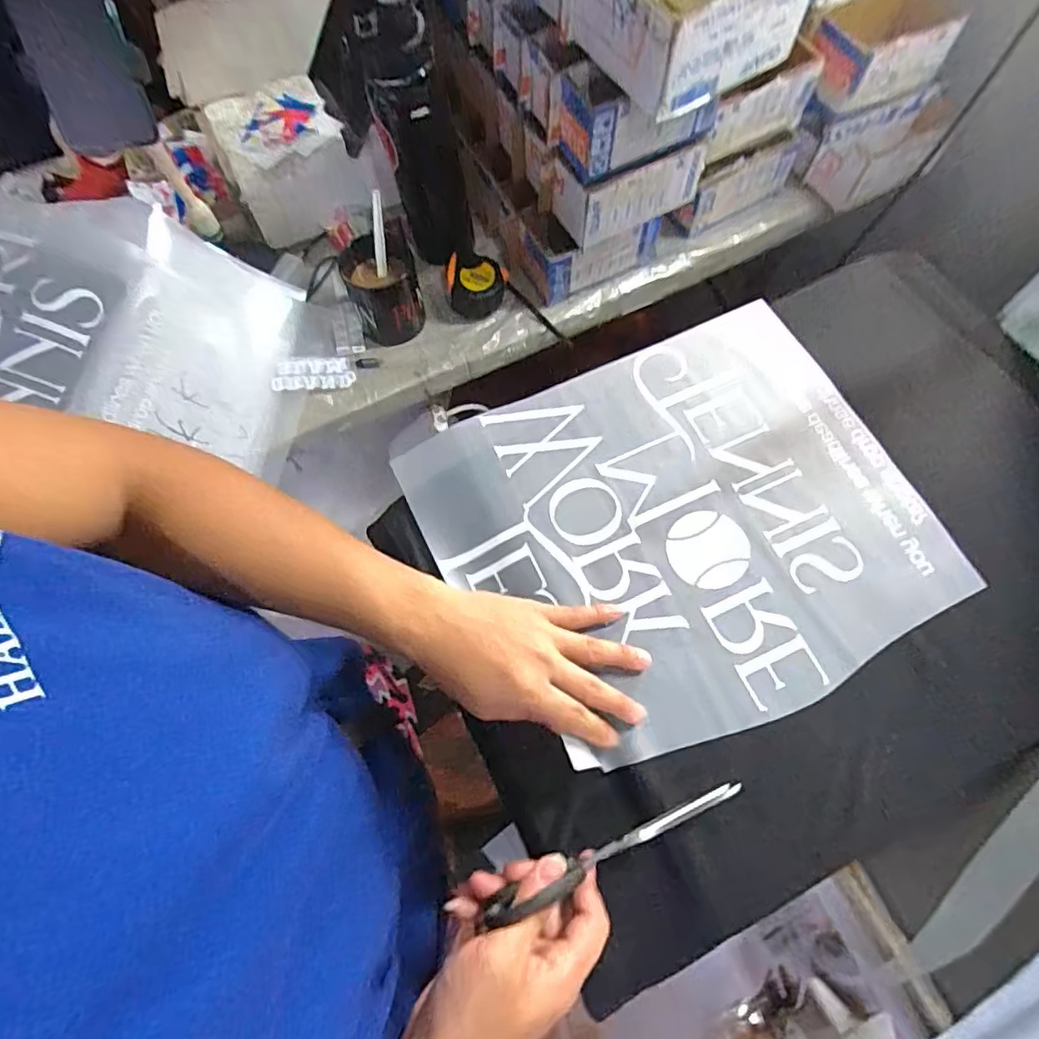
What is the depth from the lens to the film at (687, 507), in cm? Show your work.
Edges: (573, 769), (939, 517)
Actual size across the view ≈ 37.0 cm
Size in pixels = √((939 - 573)² + (769 - 517)²) = 444 px
Focal length ≈ 590 px
Distance = focal length · actual size / size in pixels = 590 · 37.0 / 444 = 49.2 cm
